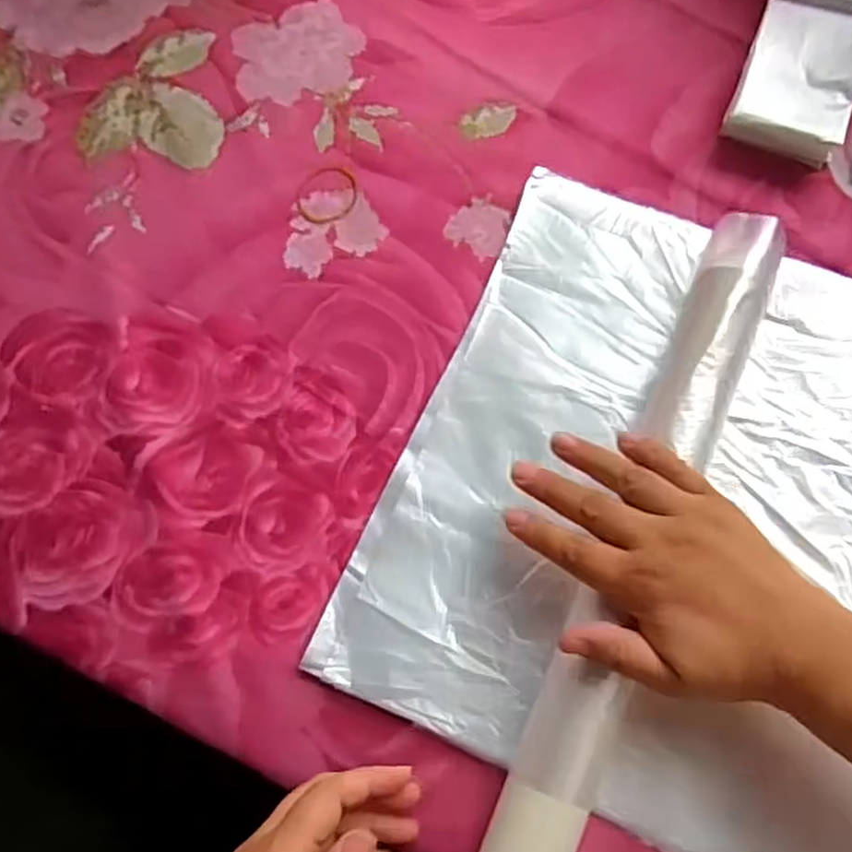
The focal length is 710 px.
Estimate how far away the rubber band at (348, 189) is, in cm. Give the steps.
Edge pixels: (297, 195), (358, 195)
Physical size: about 3.7 cm
Size in the image = 358 - 297 = 61 px
Distance = focal length * physical size / size in the image = 710 * 3.7 / 61 = 43.1 cm
